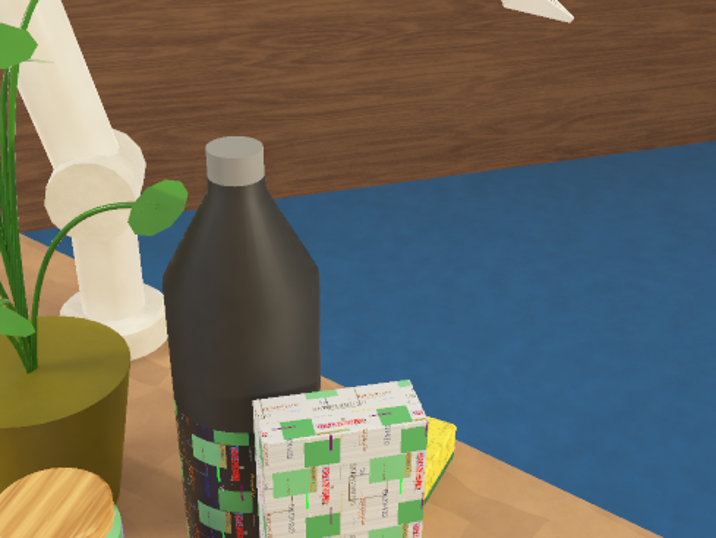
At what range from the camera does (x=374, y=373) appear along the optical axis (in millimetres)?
2483

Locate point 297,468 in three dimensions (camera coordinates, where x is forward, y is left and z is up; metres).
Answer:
(0.511, 0.031, -0.103)

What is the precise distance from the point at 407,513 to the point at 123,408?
0.24 metres

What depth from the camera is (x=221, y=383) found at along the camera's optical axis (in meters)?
0.55

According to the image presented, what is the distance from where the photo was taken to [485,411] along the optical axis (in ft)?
7.71

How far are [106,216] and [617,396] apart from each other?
1835 mm

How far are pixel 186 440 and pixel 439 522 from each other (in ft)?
0.73

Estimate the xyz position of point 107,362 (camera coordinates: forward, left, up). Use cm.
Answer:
(68.5, 17.2, -6.5)

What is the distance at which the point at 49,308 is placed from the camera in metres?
0.96

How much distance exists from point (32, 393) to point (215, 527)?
0.512ft

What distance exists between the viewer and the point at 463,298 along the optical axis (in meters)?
2.80

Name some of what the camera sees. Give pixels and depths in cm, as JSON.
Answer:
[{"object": "bottle", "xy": [235, 361], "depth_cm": 53.6}, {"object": "box", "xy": [340, 528], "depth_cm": 53.9}]

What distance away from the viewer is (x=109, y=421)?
26.35 inches

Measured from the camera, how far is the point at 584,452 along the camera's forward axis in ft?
7.29

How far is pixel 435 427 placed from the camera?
0.76 meters
